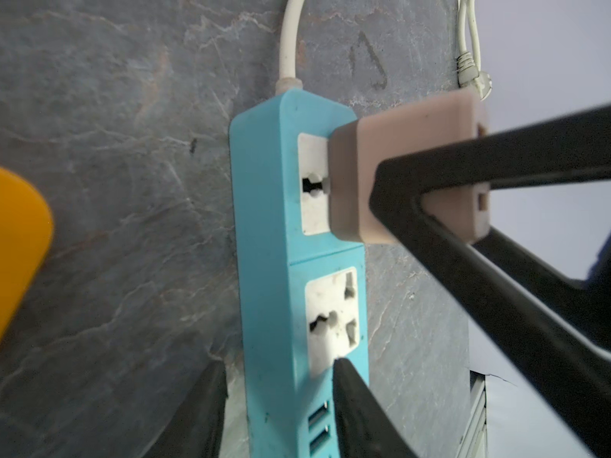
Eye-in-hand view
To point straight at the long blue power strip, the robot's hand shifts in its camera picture up.
